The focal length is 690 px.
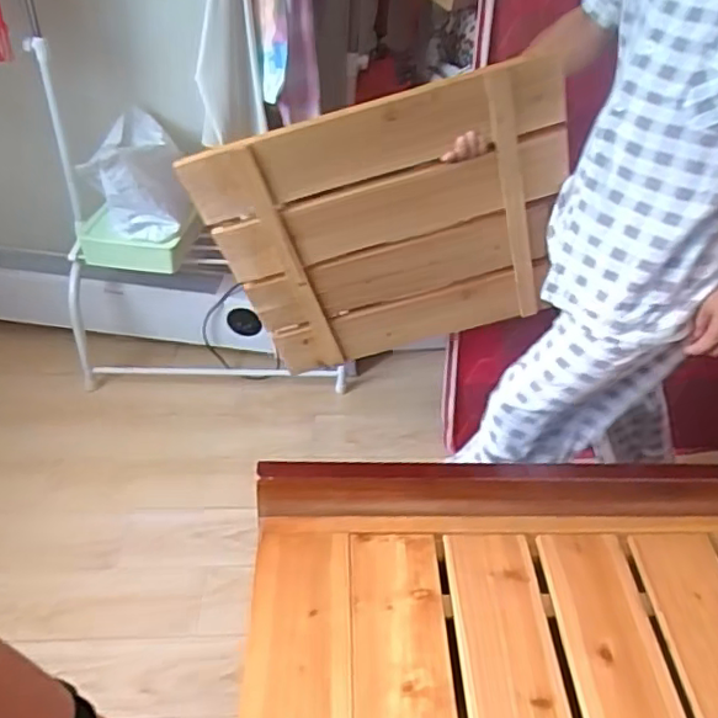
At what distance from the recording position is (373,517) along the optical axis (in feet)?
3.691

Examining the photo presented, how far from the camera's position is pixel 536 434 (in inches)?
48.99

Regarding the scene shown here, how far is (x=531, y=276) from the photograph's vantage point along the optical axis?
1.406m

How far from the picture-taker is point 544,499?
3.706 feet

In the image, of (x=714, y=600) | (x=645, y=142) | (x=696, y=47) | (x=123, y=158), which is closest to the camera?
(x=696, y=47)

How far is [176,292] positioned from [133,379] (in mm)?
260

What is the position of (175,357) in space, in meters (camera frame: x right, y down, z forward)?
(-0.500, -0.006, 1.894)

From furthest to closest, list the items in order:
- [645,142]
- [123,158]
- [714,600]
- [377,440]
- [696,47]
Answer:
[377,440]
[123,158]
[714,600]
[645,142]
[696,47]

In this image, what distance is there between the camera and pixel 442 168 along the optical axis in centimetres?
115.9

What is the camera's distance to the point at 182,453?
1.705 m

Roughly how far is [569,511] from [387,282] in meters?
0.531

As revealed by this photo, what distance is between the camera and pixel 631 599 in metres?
1.026

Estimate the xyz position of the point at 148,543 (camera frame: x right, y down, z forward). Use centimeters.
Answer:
(-45.4, 39.6, 153.9)

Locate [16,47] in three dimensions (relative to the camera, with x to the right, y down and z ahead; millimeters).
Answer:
(-694, -632, 1362)

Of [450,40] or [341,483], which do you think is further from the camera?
[450,40]

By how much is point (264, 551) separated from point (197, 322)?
91.3 cm

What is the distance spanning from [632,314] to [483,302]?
1.428ft

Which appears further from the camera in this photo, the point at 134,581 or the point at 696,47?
the point at 134,581

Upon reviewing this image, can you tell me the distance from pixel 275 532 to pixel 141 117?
3.658ft

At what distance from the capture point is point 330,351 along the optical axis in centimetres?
147.8

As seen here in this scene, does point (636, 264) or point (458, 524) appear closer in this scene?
point (636, 264)

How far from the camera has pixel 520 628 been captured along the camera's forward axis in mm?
1010

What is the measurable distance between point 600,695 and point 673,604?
203 millimetres
